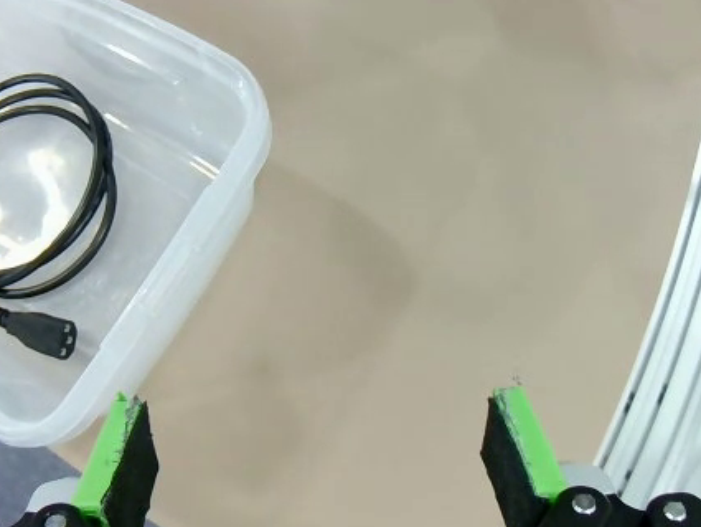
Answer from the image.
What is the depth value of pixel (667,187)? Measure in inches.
15.4 in.
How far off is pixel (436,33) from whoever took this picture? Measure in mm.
417 mm.
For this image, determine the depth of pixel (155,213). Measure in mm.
361 mm.
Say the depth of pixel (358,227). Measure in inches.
14.7 in.
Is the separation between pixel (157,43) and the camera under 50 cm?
Yes.
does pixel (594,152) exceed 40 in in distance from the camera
No.
